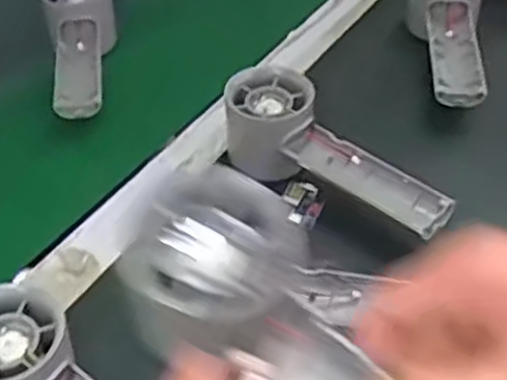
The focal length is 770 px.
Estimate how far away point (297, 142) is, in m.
0.461
